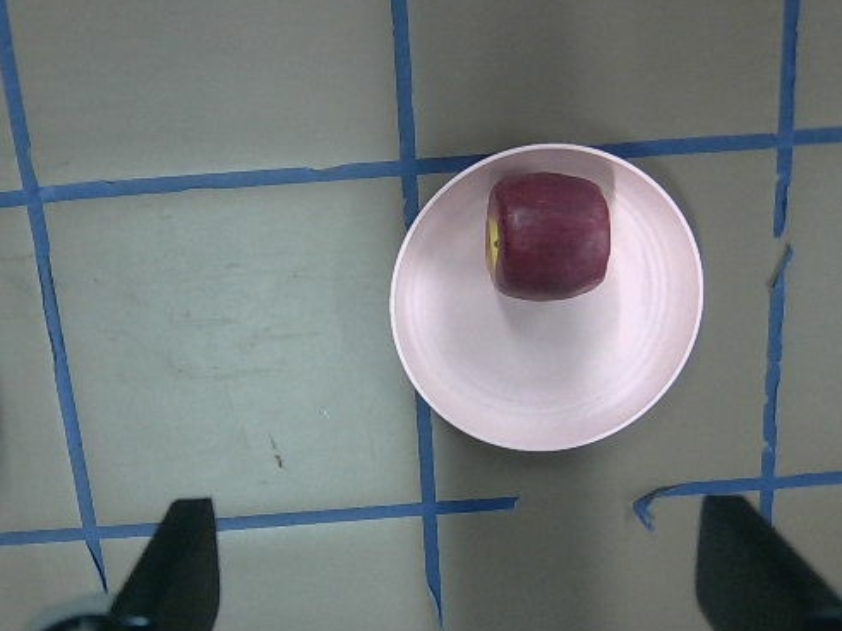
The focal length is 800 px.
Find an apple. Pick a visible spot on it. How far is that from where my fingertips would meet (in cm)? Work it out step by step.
Where the fingertips would meet: at (455, 515), depth ≈ 15.9 cm
Apple: at (547, 235), depth ≈ 44.0 cm
Forward = object depth - fingertip depth = 44.0 - 15.9 = 28.1 cm
Right of the fingertips ≈ 7.1 cm
Down from the fingertips ≈ -8.5 cm
Total distance = √(forward² + right² + down²) = √(28.1² + 7.1² + (-8.5)²) = 30.2 cm
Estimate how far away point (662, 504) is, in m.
0.569
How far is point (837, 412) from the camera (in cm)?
55.5
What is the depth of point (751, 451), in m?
0.560
